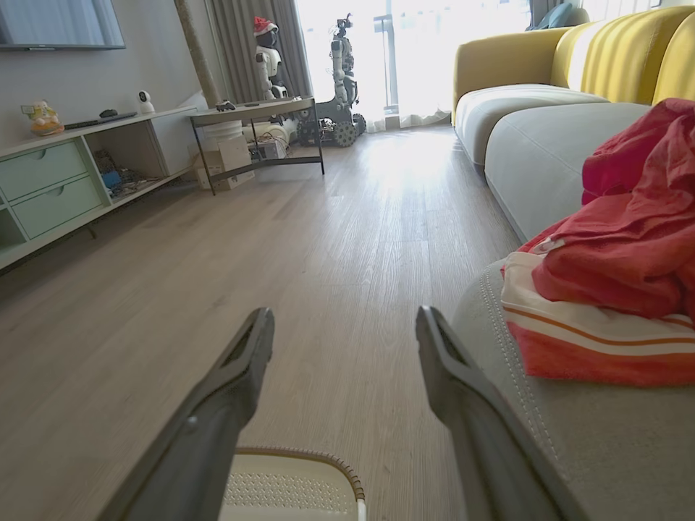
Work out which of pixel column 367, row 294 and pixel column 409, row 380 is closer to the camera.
pixel column 409, row 380
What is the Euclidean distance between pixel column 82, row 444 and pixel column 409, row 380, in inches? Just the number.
26.9
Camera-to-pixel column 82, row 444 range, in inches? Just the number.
28.0
